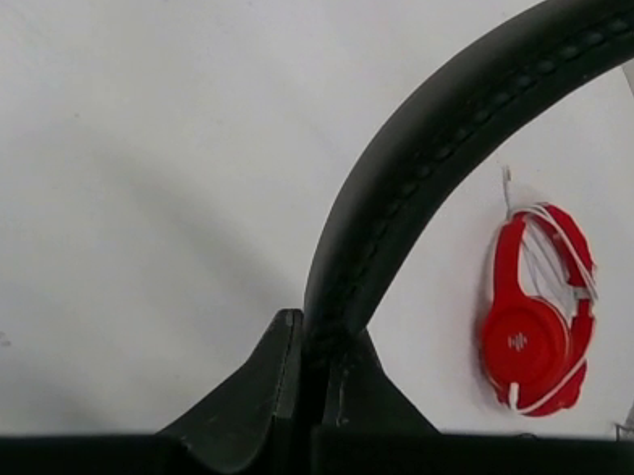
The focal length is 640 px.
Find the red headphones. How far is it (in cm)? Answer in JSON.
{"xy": [534, 349], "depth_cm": 55.7}
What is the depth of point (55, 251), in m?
0.346
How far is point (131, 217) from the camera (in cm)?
37.2
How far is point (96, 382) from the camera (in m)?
0.366
